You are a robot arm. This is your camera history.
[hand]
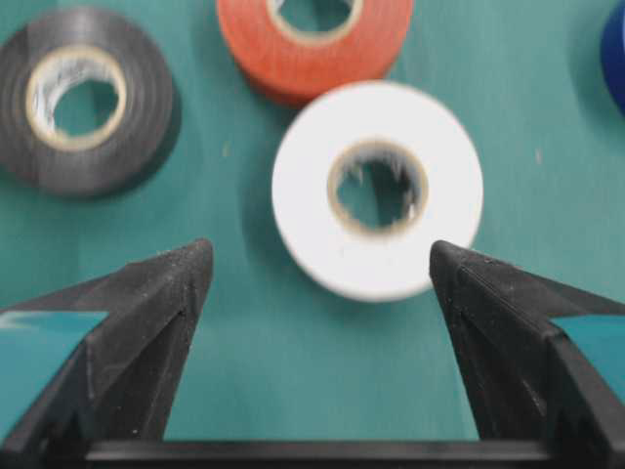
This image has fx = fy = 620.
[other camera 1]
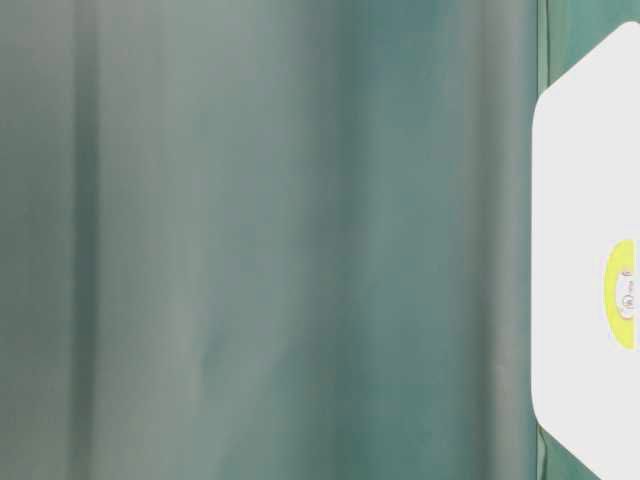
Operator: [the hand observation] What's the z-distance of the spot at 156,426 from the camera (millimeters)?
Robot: 129 mm
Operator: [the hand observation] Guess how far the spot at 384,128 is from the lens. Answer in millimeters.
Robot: 225 mm
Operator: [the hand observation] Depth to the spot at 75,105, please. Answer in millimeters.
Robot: 245 mm
